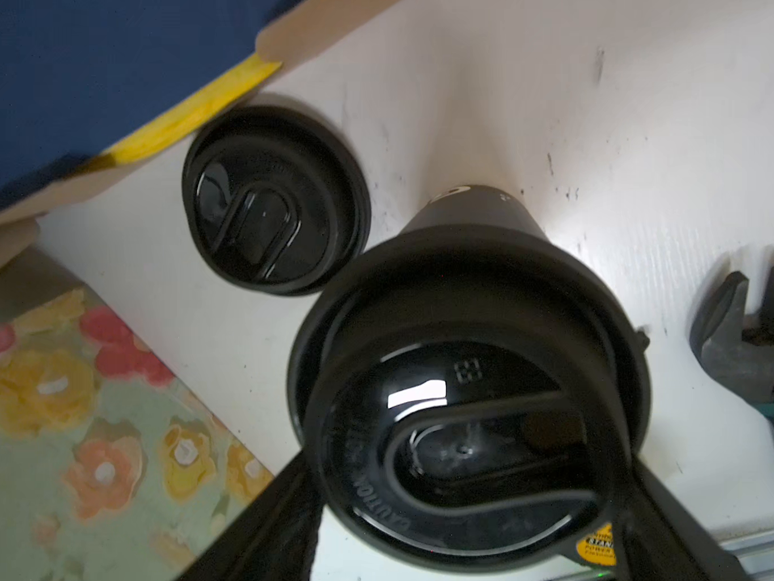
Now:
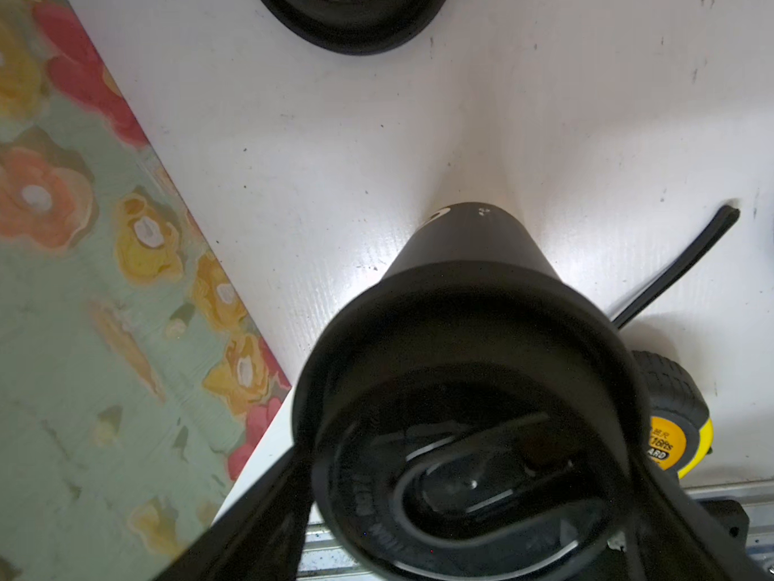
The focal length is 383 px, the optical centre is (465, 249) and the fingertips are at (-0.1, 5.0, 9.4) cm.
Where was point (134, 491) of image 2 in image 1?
out of view
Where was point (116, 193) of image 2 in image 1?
[157, 434]
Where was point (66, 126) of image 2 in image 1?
[115, 403]
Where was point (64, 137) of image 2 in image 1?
[115, 413]
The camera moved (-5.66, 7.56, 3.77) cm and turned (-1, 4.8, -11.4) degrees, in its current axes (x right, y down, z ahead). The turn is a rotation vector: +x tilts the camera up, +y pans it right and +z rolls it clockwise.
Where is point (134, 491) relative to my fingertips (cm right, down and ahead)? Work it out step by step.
In image 1: out of view, so can't triangulate
Estimated depth ~ 13.2 cm
Right of the camera ~ -11.5 cm
Down from the camera ~ 7.8 cm
From the fingertips = (right, down, depth) - fingertips = (-11.5, 7.8, 13.2) - (-0.1, 5.0, 9.4) = (-11.4, 2.8, 3.8) cm
Between the fingers? no
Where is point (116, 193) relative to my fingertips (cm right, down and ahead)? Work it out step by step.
In image 1: (157, 434)
Lens distortion: small, but non-square pixels can throw off triangulation
Estimated depth ~ 15.7 cm
Right of the camera = (x - centre x) * depth / focal length = (116 - 465) * 15.7 / 383 = -14.3 cm
Down from the camera = (y - centre y) * depth / focal length = (193 - 249) * 15.7 / 383 = -2.3 cm
From the fingertips = (right, down, depth) - fingertips = (-14.3, -2.3, 15.7) - (-0.1, 5.0, 9.4) = (-14.2, -7.3, 6.3) cm
Between the fingers? no
